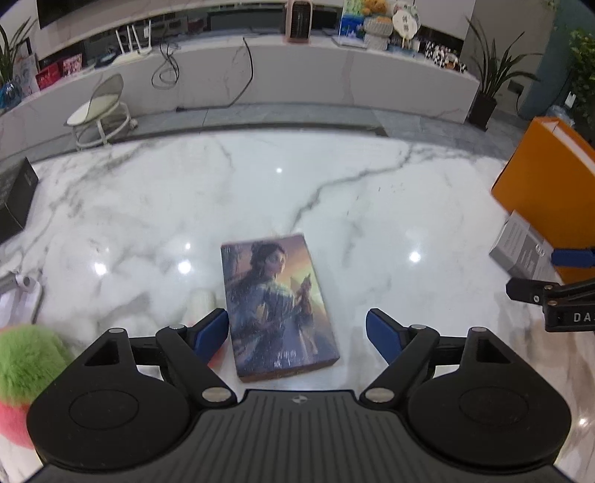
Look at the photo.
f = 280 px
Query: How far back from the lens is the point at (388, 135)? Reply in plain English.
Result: It's about 1.104 meters away.
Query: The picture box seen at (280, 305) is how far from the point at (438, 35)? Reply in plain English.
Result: Roughly 1.787 meters.
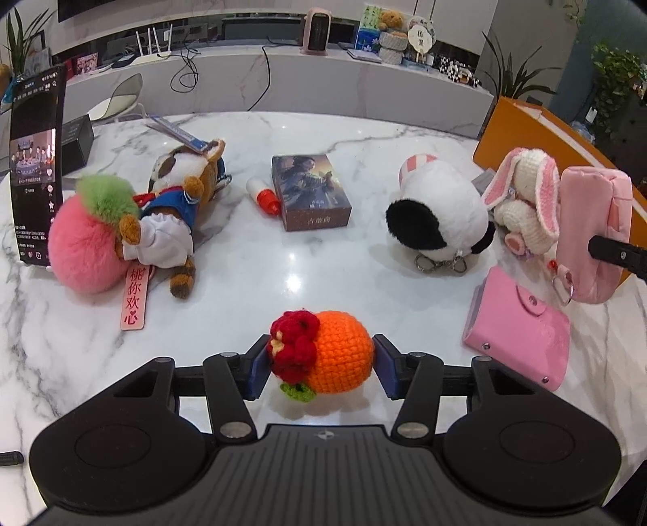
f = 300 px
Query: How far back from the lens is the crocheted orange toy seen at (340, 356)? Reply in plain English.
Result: It's about 0.122 meters away.
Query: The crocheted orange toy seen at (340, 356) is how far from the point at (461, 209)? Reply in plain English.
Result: Roughly 0.157 meters.
